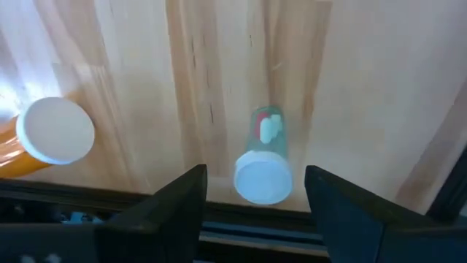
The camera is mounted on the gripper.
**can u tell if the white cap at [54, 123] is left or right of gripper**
Left.

